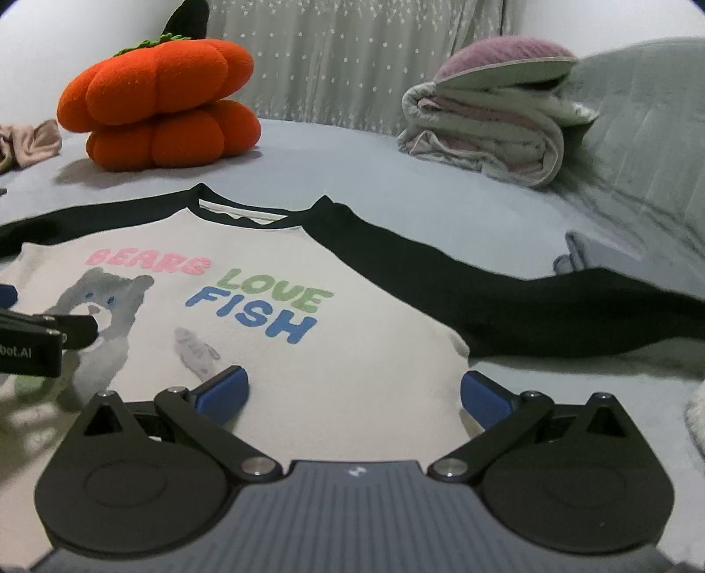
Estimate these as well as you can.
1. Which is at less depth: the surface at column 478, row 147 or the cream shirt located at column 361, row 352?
The cream shirt located at column 361, row 352 is the nearer one.
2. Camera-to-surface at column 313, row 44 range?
Its depth is about 184.2 cm.
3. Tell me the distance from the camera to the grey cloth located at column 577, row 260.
I'd say 28.7 cm.
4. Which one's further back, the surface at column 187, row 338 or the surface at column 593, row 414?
The surface at column 187, row 338 is the more distant one.
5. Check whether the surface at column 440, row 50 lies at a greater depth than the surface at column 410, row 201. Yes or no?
Yes.
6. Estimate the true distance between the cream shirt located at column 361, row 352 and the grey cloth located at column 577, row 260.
My estimate is 26.8 cm.
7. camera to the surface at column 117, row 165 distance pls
About 40.6 cm from the camera.
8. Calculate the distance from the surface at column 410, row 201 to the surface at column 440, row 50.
approx 212.7 cm
